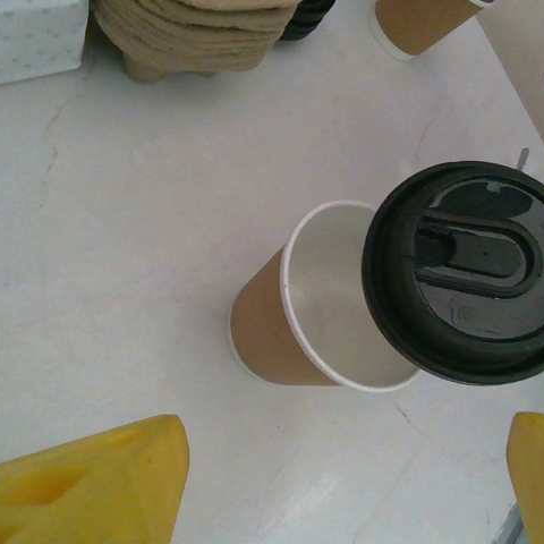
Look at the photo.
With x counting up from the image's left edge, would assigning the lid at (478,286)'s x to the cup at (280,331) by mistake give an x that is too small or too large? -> Too large.
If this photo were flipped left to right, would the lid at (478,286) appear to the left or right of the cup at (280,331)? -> Left.
